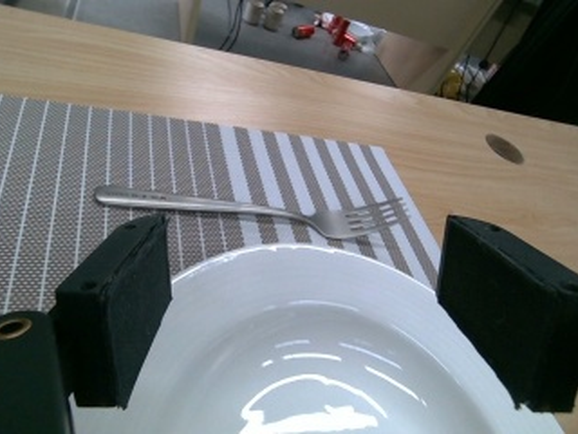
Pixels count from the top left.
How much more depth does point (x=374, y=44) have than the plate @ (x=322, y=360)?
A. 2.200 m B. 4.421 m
A
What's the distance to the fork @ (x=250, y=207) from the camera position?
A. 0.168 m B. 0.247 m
B
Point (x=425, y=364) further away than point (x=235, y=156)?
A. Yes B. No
B
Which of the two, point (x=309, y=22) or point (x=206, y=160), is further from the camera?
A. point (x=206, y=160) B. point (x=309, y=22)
B
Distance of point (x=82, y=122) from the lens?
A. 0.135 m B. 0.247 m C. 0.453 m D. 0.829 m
B
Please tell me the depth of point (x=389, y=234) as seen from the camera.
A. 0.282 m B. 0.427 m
A
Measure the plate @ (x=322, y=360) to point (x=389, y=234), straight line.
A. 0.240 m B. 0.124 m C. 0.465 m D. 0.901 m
B
